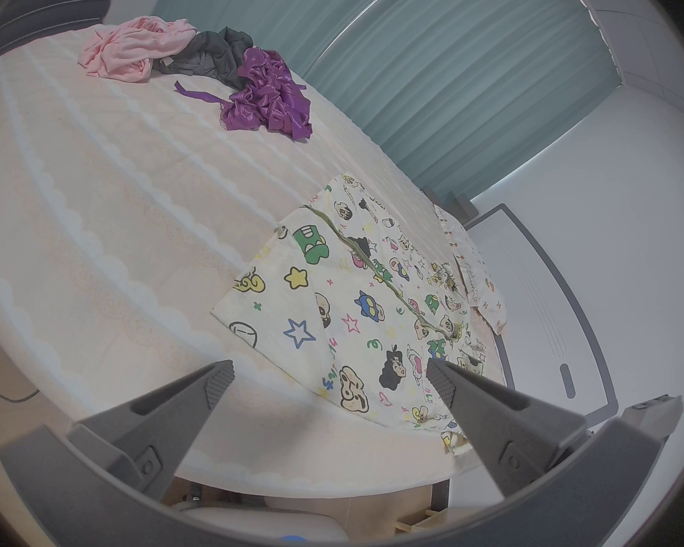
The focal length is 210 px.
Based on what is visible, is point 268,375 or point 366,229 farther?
point 366,229

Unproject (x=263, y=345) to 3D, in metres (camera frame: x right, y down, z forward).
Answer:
(-0.061, 0.058, 0.152)

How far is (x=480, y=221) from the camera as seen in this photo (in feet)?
4.507

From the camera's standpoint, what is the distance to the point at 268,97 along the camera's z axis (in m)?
0.292

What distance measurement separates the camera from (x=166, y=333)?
0.106 metres

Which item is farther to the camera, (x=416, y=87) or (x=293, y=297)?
(x=416, y=87)

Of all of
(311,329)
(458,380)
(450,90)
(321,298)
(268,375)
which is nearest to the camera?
(458,380)

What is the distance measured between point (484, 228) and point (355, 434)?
5.241ft

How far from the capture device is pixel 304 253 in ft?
0.772

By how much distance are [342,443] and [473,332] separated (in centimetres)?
49.3

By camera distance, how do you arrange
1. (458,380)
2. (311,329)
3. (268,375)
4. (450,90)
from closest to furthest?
(458,380), (268,375), (311,329), (450,90)

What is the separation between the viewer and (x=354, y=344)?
0.721 feet

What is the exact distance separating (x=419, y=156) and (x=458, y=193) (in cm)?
52.6

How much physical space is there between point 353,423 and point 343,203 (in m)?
0.323

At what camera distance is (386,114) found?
119.4 cm

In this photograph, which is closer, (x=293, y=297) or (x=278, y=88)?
(x=293, y=297)

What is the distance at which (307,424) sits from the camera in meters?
0.146

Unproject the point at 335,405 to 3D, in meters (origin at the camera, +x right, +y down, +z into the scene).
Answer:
(-0.005, 0.120, 0.169)

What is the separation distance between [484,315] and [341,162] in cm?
85.8

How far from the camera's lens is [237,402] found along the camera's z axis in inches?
4.69

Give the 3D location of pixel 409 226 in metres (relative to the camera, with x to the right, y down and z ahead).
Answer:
(0.209, -0.144, 0.616)

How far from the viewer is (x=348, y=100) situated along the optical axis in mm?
1143

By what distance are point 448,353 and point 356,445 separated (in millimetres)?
269
